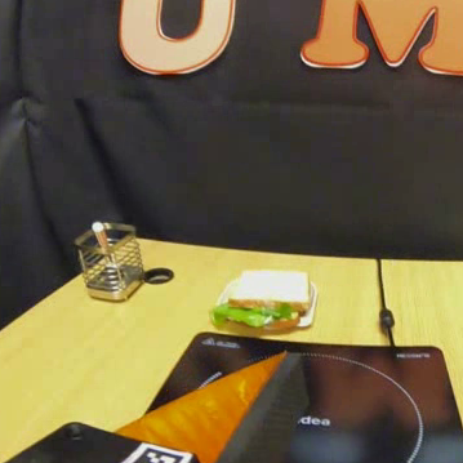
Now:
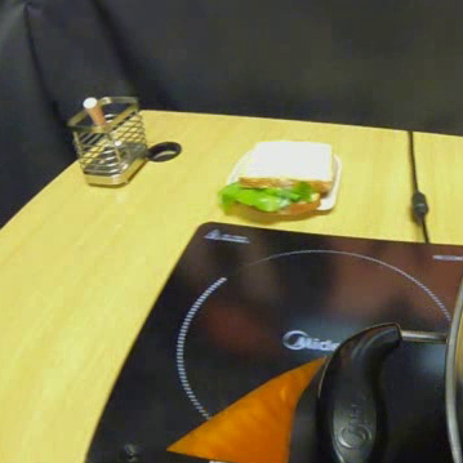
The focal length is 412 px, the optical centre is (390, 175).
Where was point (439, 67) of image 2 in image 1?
[400, 197]
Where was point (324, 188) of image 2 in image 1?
[302, 308]
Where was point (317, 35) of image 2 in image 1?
[292, 172]
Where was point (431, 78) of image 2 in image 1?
[394, 206]
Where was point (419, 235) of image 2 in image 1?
[386, 341]
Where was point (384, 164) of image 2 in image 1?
[356, 290]
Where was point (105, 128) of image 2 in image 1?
[106, 250]
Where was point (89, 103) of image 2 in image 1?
[96, 226]
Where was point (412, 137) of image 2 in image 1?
[380, 264]
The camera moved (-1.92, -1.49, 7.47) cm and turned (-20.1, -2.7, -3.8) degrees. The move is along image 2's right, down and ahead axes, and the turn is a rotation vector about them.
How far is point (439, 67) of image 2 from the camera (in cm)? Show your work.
In image 1: (400, 197)
Lens distortion: too large to triangulate
Depth ≈ 65.1 cm
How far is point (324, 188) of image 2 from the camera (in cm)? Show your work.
In image 1: (302, 308)
Lens distortion: too large to triangulate
Depth ≈ 47.6 cm
